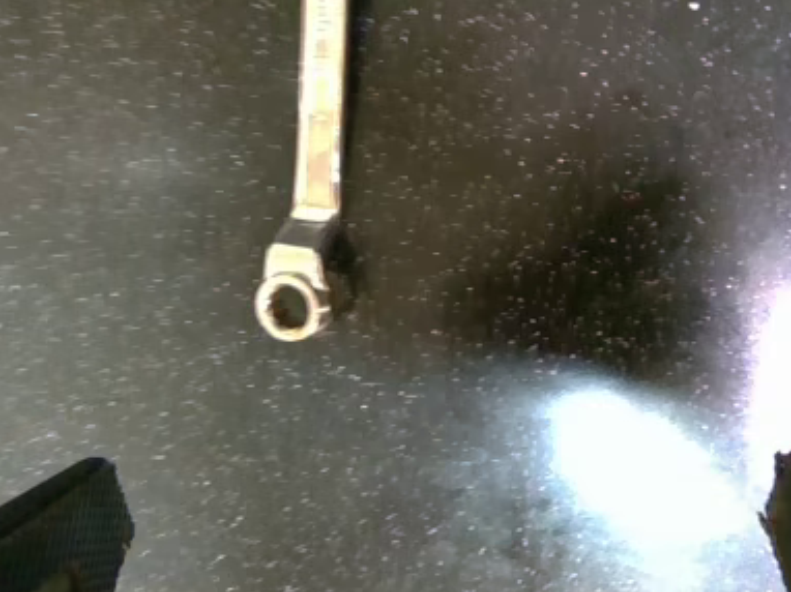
Query: Side of the wrench at x=324, y=65 with respect to the end effector: left or right?
a: right b: left
Result: b: left
Query: How far away along the pointing direction is the wrench at x=324, y=65 from the gripper fingertips?
a: 141 millimeters b: 99 millimeters
Result: b: 99 millimeters
